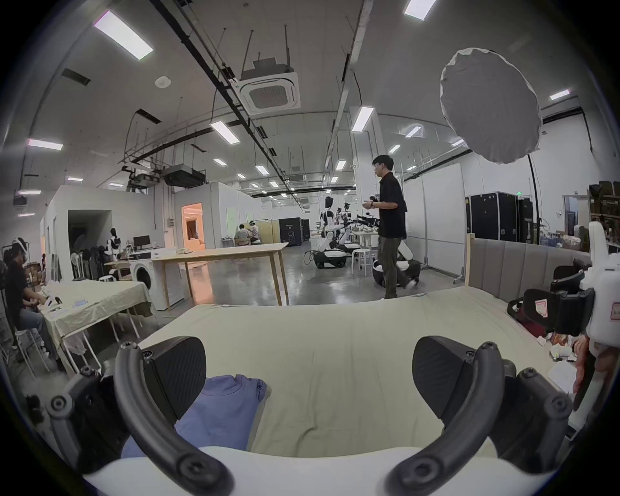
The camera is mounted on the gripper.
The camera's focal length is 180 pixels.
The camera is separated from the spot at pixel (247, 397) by 0.380 m.
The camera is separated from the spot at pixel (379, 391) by 0.401 m.
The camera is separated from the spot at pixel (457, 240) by 2.247 m.
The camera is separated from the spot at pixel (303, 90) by 4.109 m.
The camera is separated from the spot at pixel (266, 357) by 0.610 m.
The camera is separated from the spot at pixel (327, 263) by 3.907 m.
